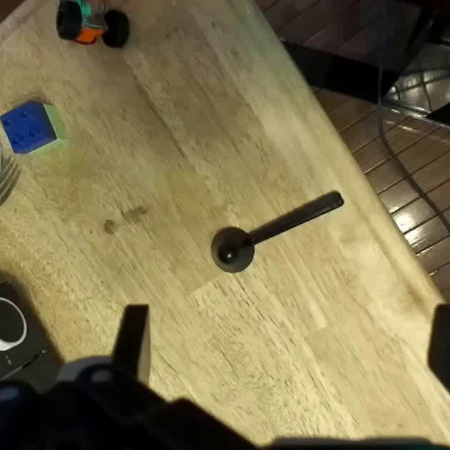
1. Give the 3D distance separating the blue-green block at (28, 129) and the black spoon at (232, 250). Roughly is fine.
19 centimeters
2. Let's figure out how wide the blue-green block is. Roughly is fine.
5 centimeters
